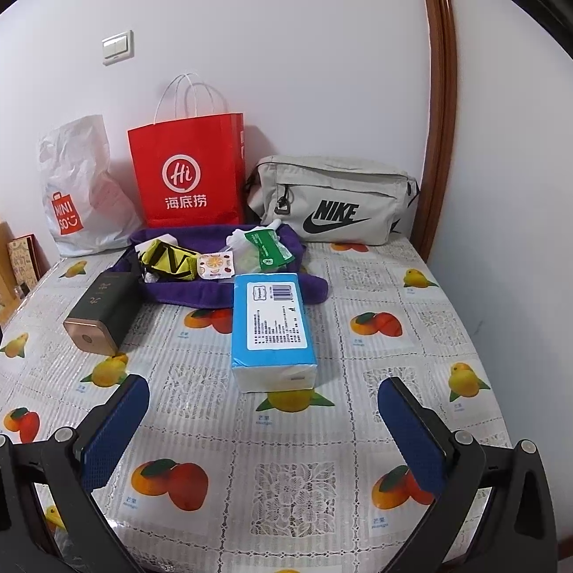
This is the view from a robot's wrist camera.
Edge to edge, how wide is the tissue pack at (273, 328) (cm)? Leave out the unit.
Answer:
8.7
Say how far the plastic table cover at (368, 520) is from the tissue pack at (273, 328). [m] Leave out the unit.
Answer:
0.235
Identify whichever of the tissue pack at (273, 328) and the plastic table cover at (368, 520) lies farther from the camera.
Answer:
tissue pack
